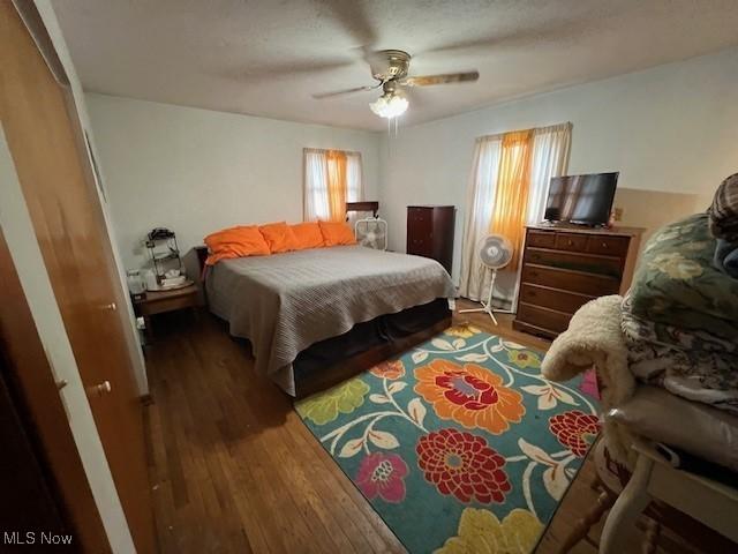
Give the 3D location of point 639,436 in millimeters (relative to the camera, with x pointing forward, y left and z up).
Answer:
(599, -557, -329)

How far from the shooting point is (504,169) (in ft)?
10.7

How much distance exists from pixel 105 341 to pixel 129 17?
1734 millimetres

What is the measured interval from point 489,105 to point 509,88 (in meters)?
0.58

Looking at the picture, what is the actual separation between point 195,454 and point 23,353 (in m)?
1.59

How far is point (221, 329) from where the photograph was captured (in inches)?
121

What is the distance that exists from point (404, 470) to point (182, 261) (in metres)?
3.22

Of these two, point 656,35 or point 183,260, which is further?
point 183,260

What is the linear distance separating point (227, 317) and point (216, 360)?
1.27ft

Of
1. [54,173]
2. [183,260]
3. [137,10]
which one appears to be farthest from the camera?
[183,260]

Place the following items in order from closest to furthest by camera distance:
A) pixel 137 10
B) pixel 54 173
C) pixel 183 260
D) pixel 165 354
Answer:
pixel 54 173, pixel 137 10, pixel 165 354, pixel 183 260

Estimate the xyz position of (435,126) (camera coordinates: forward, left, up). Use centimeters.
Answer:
(389, -89, 202)

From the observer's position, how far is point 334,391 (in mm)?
2061

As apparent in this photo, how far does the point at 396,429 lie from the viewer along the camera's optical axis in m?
1.72

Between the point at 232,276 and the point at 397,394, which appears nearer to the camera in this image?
the point at 397,394

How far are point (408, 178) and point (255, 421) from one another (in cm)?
377

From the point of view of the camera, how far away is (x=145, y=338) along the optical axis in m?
2.77

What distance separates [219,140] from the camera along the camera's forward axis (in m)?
3.37

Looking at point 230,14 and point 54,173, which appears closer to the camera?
point 54,173

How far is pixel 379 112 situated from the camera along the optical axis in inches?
84.0

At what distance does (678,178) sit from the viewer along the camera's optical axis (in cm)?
230

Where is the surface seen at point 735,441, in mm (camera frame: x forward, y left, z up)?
(504, -635, -285)

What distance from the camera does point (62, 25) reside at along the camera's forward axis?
158 cm
